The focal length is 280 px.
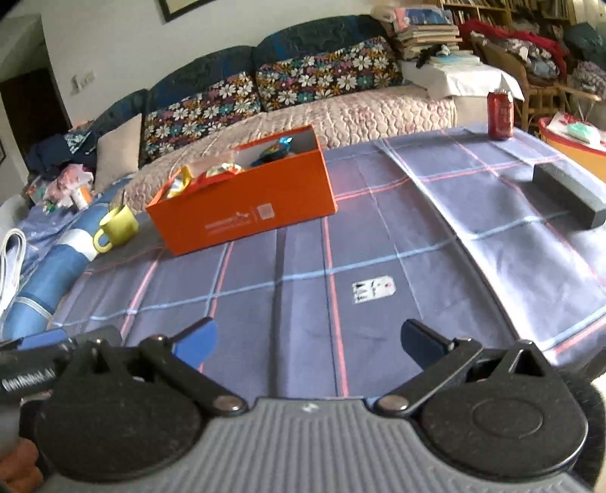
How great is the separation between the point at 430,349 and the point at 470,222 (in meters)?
0.288

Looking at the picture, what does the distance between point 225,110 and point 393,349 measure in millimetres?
1472

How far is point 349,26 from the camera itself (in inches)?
49.03

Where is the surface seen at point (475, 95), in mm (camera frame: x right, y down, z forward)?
(650, -623, 860)

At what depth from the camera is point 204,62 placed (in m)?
1.345

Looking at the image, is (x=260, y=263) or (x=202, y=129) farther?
(x=202, y=129)

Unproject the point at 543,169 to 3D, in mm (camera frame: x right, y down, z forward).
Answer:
(370, -132, 324)

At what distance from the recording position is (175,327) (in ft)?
1.036

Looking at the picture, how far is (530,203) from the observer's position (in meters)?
0.318

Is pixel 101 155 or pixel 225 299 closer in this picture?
pixel 225 299

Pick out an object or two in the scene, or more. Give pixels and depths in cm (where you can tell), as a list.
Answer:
- dark flat block [568, 193]
- snack packets [227, 169]: 37.9 cm

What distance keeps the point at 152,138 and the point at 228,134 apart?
58.1cm

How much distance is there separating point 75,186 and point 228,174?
1.551 m

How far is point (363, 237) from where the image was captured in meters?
0.359

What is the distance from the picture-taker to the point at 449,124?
0.920 meters

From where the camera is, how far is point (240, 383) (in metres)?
0.239

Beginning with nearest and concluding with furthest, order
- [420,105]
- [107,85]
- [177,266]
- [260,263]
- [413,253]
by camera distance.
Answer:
[413,253]
[260,263]
[177,266]
[420,105]
[107,85]

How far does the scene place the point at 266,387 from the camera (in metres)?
0.230
